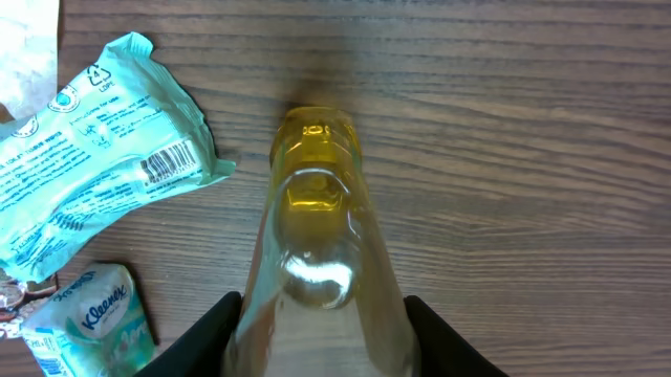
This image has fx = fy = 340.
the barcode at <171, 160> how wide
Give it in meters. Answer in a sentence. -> The barcode at <171, 160> has a width of 0.013 m.
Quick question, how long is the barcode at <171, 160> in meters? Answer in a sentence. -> End to end, the barcode at <171, 160> spans about 0.024 m.
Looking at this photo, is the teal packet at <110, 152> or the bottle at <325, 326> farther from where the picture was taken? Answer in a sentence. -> For the teal packet at <110, 152> versus the bottle at <325, 326>, the deeper object is the teal packet.
